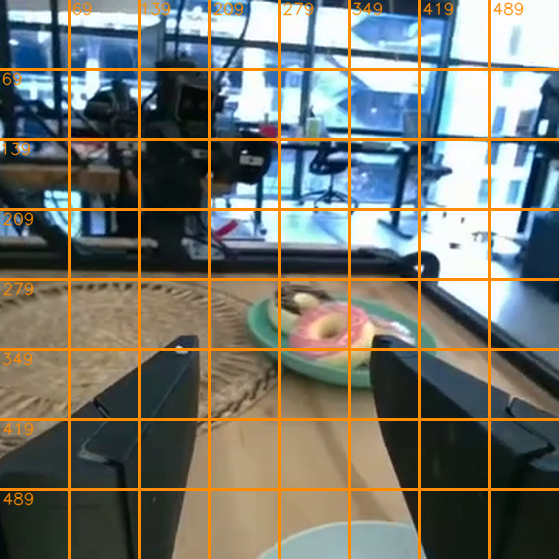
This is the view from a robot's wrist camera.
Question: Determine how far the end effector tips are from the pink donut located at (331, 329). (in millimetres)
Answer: 402 millimetres

